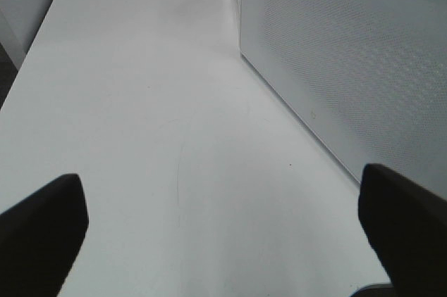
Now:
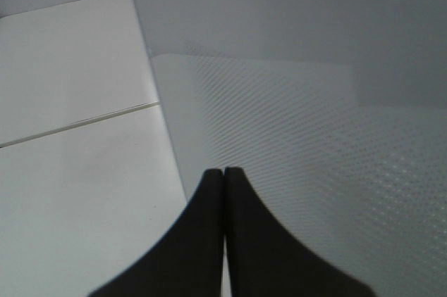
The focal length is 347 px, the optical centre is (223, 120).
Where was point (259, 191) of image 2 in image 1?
[284, 19]
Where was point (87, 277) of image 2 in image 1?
[176, 64]
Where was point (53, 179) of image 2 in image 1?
[155, 11]
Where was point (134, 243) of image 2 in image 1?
[203, 55]
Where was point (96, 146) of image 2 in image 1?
out of view
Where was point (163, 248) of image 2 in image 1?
on the gripper
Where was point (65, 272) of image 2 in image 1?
[163, 59]
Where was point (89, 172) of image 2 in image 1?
[178, 12]
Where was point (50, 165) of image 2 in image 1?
[153, 2]
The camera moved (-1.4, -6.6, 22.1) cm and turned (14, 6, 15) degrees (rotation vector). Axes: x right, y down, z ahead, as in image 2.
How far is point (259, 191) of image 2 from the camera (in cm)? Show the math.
Same point in image 1: (284, 19)
Lens distortion: small
With the camera's turn undone = (284, 19) rotated by (-14, -6, -15) degrees = (230, 99)
Shift in y = 99 − 191 = -92 px
Pixels from centre = 99 − 120 = -21 px
Depth = (focal length × move down − pixels from centre × move ahead) ÷ shift = (347 × (-6.6) − (-21) × 22.1) ÷ (-92) = (-2290.2 − (-464.1)) ÷ (-92) = -1826.1 ÷ (-92) = 19.8 cm
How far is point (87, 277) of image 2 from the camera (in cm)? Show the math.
Same point in image 1: (176, 64)
Lens distortion: small
With the camera's turn undone = (176, 64) rotated by (-14, -6, -15) degrees = (137, 167)
Shift in y = 167 − 277 = -110 px
Pixels from centre = 167 − 120 = 47 px
Depth = (focal length × move down − pixels from centre × move ahead) ÷ shift = (347 × (-6.6) − 47 × 22.1) ÷ (-110) = (-2290.2 − 1038.7) ÷ (-110) = -3328.9 ÷ (-110) = 30.3 cm
